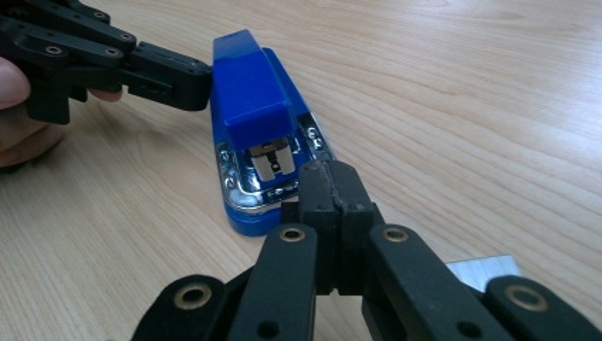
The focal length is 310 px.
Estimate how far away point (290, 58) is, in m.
0.220
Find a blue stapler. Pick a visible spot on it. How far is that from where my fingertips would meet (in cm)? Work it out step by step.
Where the fingertips would meet: pixel (324, 193), depth ≈ 11.2 cm
Blue stapler: pixel (269, 138), depth ≈ 10.6 cm
Forward = object depth − fingertip depth = 10.6 − 11.2 = -0.6 cm
Right of the fingertips ≈ -2.0 cm
Down from the fingertips ≈ -1.9 cm
Total distance = √(forward² + right² + down²) = √((-0.6)² + (-2.0)² + (-1.9)²) = 2.8 cm
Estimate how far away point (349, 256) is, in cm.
7.9
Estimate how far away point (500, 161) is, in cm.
14.4
